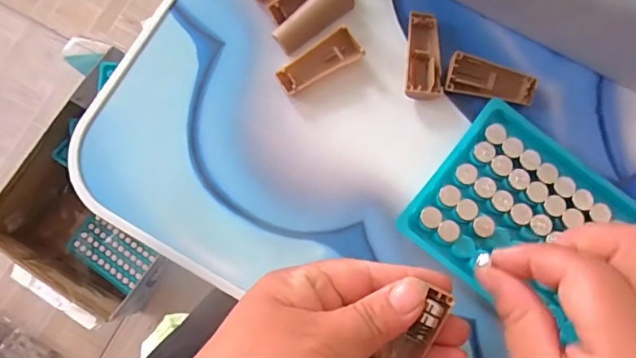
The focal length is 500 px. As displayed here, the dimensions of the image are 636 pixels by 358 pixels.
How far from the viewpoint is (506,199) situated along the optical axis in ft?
0.866

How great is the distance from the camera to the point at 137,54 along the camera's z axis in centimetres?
28.2

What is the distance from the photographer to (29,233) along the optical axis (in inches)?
28.04

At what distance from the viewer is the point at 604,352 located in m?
0.174

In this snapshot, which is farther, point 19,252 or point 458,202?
point 19,252

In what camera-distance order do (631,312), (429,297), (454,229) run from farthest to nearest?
(454,229) > (429,297) > (631,312)

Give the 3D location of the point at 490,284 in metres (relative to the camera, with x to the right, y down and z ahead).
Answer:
(0.077, 0.047, 0.221)

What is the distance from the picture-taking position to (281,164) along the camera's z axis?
27.4 cm

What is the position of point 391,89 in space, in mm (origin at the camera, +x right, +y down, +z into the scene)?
(43, -52, 286)

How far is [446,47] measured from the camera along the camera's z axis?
287 millimetres

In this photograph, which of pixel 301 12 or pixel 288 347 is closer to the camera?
pixel 288 347

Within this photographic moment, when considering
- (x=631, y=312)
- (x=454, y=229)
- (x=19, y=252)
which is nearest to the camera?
(x=631, y=312)

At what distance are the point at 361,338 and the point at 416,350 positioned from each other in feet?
0.118

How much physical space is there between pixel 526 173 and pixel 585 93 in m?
0.068

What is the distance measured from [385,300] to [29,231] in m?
0.670

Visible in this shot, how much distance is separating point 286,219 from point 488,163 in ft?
0.373

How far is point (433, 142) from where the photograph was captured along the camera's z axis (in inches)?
10.95

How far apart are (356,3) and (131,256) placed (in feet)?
1.889

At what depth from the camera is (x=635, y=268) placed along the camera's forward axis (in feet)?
0.624

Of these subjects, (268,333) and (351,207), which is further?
(351,207)

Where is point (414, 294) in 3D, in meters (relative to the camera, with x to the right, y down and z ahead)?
(0.042, 0.050, 0.215)

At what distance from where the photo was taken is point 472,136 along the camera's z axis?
10.77 inches

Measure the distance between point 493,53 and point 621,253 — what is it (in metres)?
0.142
